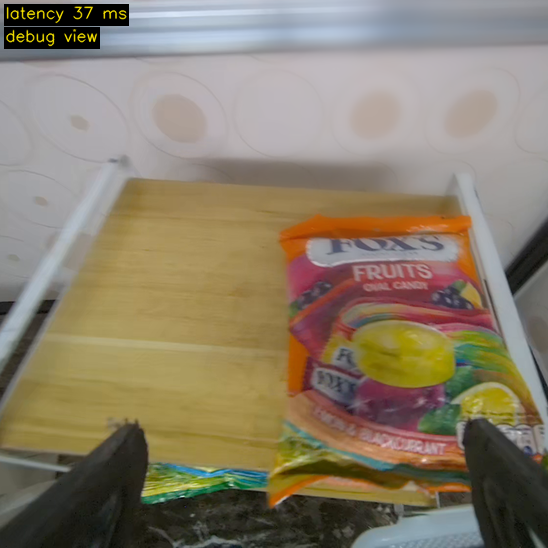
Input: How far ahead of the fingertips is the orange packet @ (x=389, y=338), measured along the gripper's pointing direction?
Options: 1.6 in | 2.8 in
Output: 2.8 in
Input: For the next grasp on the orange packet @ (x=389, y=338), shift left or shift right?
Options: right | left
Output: right
